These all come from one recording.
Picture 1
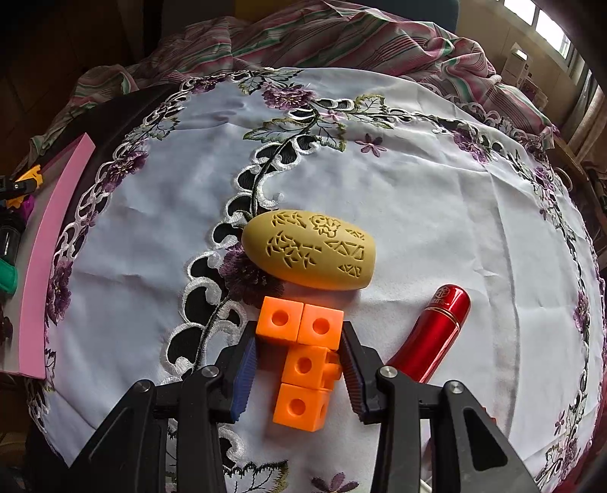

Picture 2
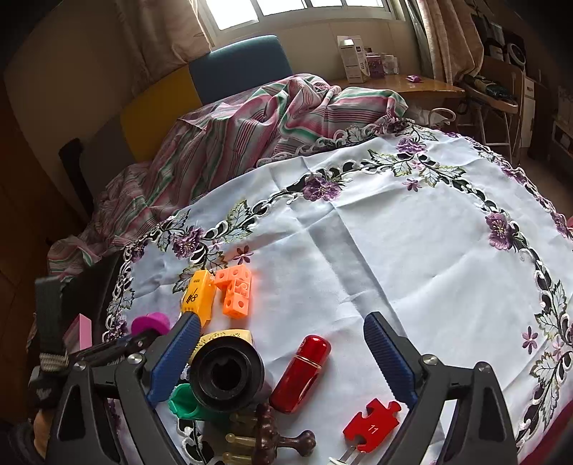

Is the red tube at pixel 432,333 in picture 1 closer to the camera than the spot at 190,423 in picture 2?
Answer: yes
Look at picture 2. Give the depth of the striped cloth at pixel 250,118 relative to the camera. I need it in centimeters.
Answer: 45.0 cm
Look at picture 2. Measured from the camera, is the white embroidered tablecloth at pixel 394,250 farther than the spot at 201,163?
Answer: no
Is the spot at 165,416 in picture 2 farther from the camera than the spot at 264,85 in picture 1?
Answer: no
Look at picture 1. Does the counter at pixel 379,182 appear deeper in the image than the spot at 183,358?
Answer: yes
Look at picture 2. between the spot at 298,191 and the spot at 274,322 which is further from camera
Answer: the spot at 298,191
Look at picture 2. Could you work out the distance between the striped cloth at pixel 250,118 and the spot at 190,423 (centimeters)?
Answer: 57.1 cm
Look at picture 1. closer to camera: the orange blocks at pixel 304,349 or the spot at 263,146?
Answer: the orange blocks at pixel 304,349
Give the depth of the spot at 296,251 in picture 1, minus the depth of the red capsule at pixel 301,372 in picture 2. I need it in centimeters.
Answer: -4.0 cm
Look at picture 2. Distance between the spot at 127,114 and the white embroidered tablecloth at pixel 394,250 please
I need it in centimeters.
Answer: 108.3 cm
